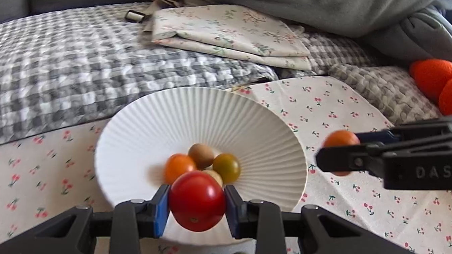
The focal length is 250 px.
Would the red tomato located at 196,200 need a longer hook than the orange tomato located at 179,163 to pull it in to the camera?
No.
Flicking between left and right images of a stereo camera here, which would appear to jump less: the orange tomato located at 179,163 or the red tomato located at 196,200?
The orange tomato.
